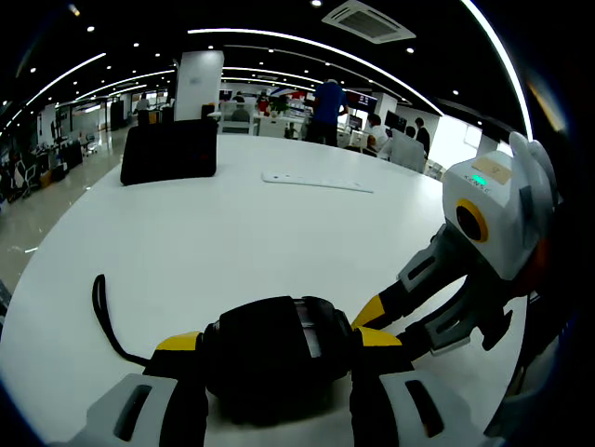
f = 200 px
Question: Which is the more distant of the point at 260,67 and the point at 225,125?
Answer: The point at 260,67.

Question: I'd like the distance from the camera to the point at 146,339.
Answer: About 0.12 metres.

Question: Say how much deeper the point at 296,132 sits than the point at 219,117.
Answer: About 0.57 metres.

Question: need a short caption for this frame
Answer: Gripper holding a black object over a white office table

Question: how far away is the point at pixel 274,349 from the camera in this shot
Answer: About 0.07 metres.

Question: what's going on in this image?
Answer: A wide-angle wrist view shows a gripper with yellow-tipped fingers around a black object with a strap on a white table, with another gripper at right and people in an open office behind.

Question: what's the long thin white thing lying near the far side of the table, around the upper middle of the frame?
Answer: looks like a white power strip

